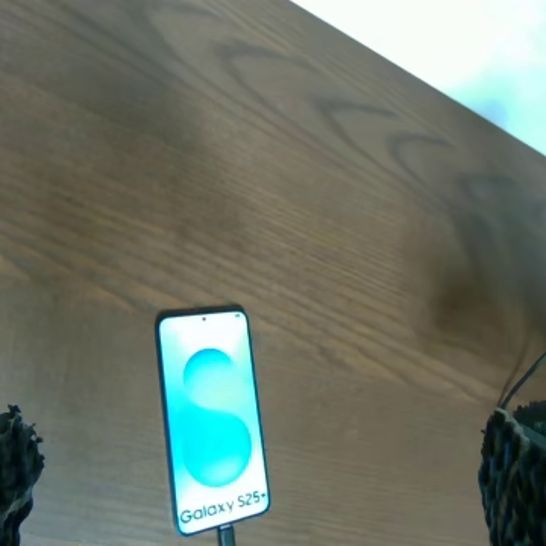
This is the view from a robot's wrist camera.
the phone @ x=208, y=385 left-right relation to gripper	left
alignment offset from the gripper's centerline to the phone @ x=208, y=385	0.042 m left; 0.168 m down
